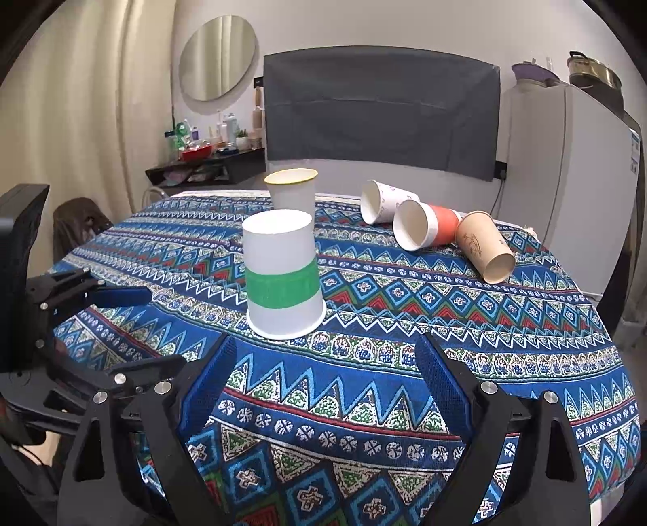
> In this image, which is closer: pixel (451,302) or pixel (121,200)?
Pixel (451,302).
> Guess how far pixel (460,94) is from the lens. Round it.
78 cm.
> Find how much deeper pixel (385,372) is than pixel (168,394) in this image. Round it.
11 cm.
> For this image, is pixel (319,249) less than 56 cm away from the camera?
Yes.
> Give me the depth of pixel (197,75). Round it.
102 cm.
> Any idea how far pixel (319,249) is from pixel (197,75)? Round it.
153 cm.
